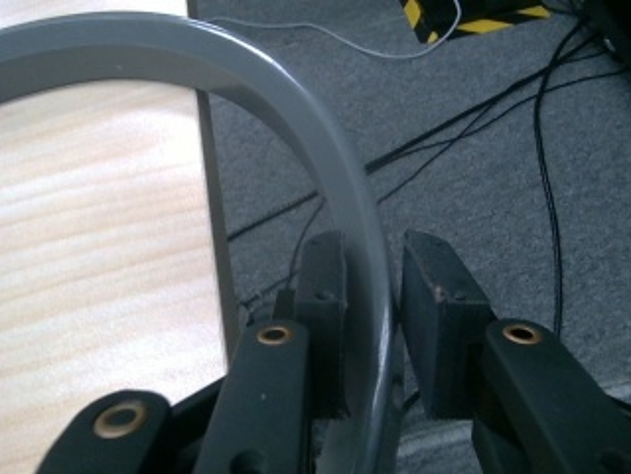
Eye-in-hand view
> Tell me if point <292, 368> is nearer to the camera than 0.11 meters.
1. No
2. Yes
2.
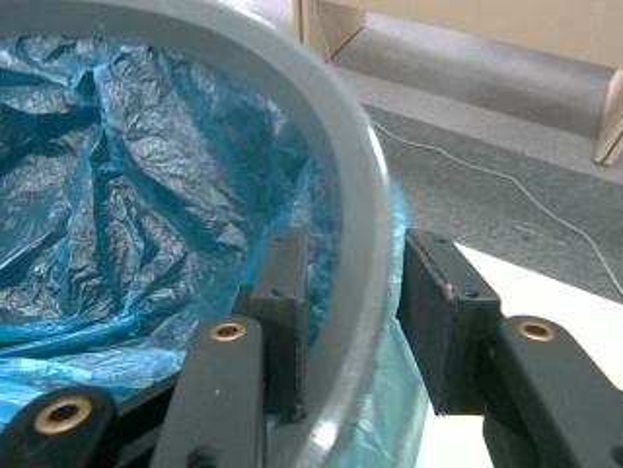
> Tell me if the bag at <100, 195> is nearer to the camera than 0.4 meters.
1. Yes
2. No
1.
